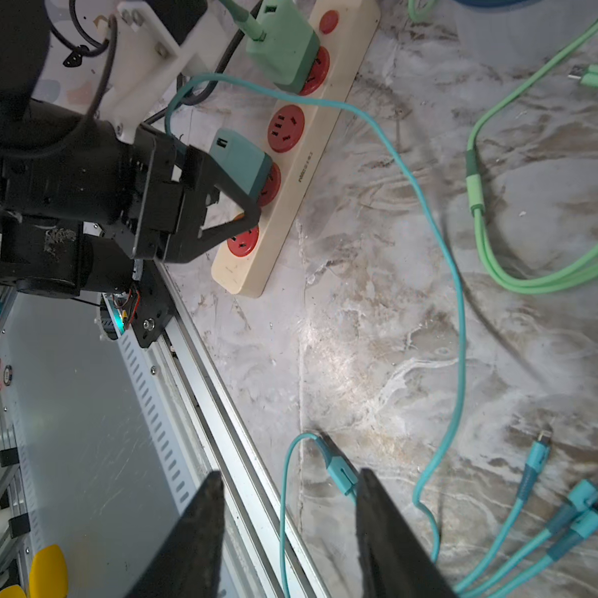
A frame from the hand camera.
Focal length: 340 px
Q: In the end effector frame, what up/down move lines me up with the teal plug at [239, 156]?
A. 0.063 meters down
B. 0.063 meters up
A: B.
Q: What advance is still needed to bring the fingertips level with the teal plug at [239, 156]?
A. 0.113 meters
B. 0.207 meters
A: B.
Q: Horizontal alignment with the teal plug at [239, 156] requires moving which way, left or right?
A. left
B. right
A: A.
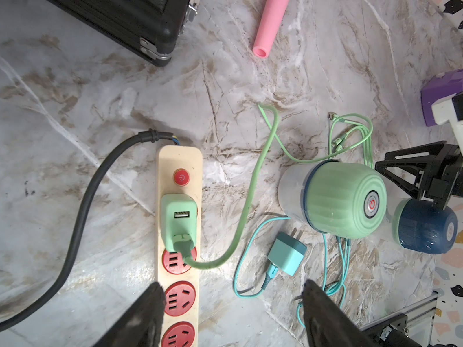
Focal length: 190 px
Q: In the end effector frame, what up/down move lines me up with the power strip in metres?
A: 0.014 meters up.
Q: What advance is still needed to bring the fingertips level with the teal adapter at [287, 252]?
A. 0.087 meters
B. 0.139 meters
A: B.
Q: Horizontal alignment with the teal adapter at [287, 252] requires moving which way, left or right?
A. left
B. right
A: B.
